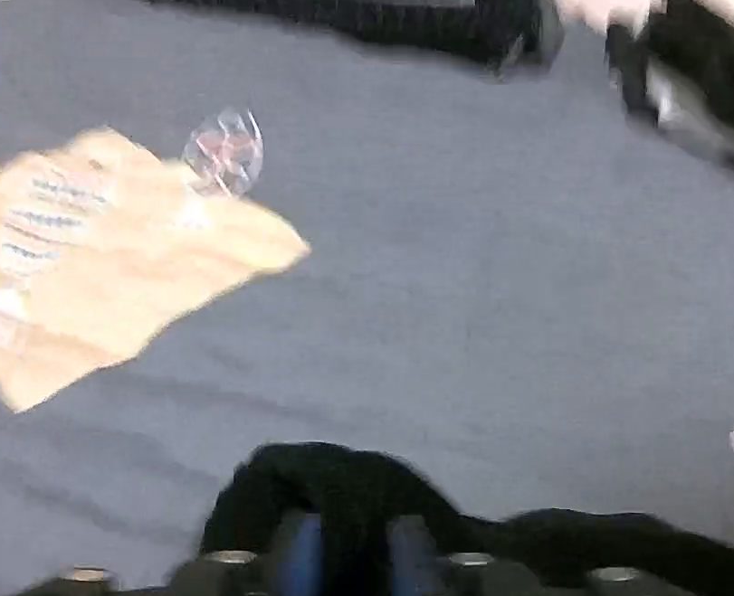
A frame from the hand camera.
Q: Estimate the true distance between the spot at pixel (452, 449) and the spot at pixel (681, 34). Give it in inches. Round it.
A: approx 20 inches
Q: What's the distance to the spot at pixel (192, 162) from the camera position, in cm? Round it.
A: Looks like 41 centimeters.
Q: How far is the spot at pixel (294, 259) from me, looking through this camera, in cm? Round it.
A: 37 centimeters.
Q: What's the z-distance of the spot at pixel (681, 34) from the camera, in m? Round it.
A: 0.58 meters from the camera.
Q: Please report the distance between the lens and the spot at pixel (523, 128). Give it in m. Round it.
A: 0.53 meters from the camera.
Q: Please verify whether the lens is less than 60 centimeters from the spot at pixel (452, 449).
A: yes
